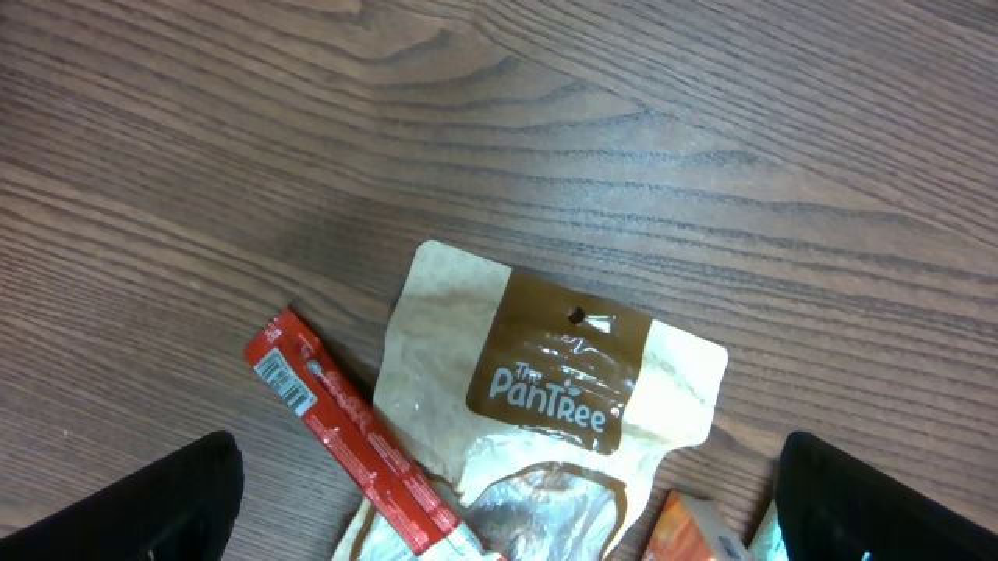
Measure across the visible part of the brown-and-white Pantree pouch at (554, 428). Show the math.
Real span ≈ 13.7 cm
Edges: (382, 369), (659, 464)
Apparent span = √((659 − 382)² + (464 − 369)²) = 293 px
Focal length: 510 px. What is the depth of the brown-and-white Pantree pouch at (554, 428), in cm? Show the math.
Depth = focal length × real span ÷ apparent span = 510 × 13.7 ÷ 293 = 23.8 cm
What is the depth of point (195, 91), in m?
0.22
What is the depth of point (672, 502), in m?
0.25
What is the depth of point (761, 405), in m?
0.25
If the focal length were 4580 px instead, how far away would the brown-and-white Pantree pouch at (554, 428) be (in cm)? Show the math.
Depth = focal length × real span ÷ apparent span = 4580 × 13.7 ÷ 293 = 214.2 cm
